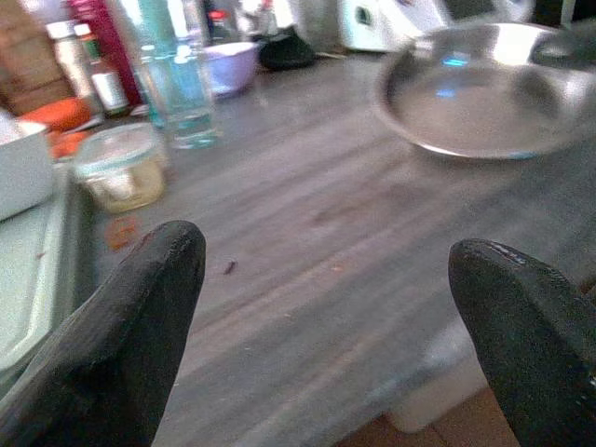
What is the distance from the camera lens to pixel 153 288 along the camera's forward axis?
0.219ft

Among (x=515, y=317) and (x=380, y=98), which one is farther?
(x=380, y=98)

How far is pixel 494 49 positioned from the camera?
0.301 meters

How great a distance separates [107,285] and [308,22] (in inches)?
29.71

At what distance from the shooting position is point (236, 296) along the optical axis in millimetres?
189

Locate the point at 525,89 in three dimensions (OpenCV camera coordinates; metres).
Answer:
(0.173, -0.103, 0.291)

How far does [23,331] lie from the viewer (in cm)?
15.9

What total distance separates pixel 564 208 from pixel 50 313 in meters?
0.261

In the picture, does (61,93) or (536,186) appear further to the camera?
(61,93)

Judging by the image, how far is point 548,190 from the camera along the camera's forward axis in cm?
22.0

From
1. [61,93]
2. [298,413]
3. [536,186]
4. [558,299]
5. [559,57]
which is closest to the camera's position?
[558,299]

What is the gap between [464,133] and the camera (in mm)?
278

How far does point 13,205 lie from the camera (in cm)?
25.6

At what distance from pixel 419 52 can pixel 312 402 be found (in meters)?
0.284

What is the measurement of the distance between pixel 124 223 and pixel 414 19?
1.556 feet

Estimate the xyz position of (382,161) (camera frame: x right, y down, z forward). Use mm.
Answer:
(59, -46, 282)

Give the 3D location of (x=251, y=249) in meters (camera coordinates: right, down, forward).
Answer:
(-0.030, 0.015, 0.220)

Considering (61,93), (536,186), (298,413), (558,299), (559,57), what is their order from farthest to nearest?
(61,93) > (559,57) > (536,186) > (298,413) > (558,299)

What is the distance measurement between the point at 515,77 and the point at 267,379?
29.3 centimetres

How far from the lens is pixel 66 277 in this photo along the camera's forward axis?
0.622ft

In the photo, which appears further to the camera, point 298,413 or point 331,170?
point 331,170

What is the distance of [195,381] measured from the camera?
152 millimetres

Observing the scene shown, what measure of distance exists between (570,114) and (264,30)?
525 millimetres
